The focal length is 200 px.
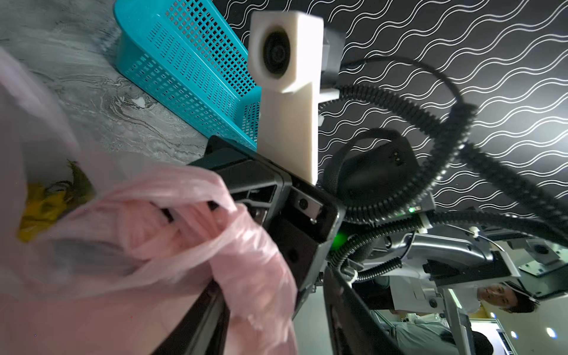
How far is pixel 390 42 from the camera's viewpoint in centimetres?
47.4

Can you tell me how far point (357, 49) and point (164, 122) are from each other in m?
0.476

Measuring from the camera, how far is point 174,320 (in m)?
0.092

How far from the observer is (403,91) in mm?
508

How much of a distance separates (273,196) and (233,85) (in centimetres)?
53.5

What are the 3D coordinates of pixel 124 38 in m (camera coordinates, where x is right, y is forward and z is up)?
(-0.209, 0.267, 0.163)

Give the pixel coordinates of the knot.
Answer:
(172,224)

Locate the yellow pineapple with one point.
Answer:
(40,209)

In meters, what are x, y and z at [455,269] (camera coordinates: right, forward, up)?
(0.255, 0.287, -0.138)

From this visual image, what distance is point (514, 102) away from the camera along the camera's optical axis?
44.9cm

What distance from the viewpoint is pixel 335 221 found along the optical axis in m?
0.119

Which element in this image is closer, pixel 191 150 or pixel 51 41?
pixel 51 41

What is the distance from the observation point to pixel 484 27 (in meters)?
0.411

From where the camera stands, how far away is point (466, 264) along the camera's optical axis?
0.278 m

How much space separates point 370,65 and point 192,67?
1.445 ft

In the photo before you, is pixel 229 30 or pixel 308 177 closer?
pixel 308 177

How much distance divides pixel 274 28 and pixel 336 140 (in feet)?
1.776

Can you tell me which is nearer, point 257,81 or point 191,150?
point 257,81

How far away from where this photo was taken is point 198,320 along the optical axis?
63mm
